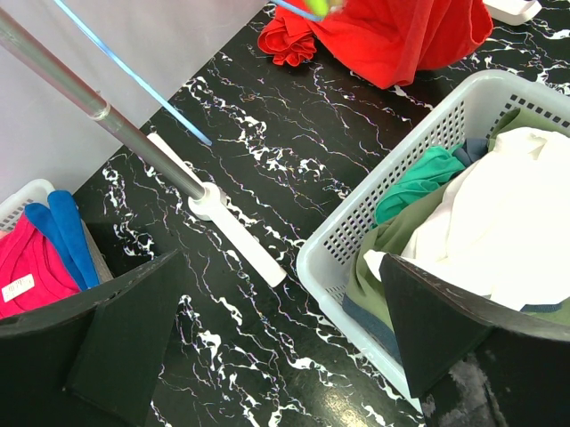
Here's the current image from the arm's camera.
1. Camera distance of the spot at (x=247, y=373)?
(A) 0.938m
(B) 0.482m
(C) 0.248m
B
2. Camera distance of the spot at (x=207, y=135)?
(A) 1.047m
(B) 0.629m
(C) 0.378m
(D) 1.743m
B
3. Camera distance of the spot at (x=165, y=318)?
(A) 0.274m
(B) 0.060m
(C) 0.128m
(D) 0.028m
C
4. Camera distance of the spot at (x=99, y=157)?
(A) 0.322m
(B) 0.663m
B
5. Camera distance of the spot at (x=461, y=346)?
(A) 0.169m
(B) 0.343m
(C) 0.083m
C
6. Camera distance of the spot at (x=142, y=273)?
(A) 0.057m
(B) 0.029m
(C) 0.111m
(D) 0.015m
C
